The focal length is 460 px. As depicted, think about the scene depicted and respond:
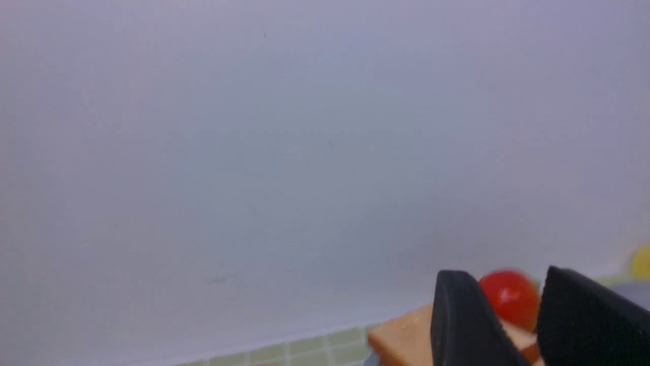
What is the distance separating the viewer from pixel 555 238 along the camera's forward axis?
657 millimetres

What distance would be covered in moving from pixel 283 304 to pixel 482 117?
0.352m

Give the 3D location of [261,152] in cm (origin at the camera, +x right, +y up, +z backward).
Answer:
(-7.8, 4.3, -54.0)

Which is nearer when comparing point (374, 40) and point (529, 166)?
point (374, 40)

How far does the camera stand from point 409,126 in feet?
1.871

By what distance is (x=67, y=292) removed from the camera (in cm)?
53.6

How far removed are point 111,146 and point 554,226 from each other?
1.921ft

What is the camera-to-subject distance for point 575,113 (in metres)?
0.615

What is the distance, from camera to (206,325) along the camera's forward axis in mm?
579

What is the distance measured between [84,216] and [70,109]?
0.119m

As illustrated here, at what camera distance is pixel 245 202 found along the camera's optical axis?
0.551 metres

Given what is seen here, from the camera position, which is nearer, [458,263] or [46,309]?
[46,309]

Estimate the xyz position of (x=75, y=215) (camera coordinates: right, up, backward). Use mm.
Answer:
(-282, -30, -516)

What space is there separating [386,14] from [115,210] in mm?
380

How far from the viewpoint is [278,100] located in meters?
0.529

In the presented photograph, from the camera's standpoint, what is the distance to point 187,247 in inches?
21.69

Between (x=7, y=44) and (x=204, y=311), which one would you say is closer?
(x=7, y=44)
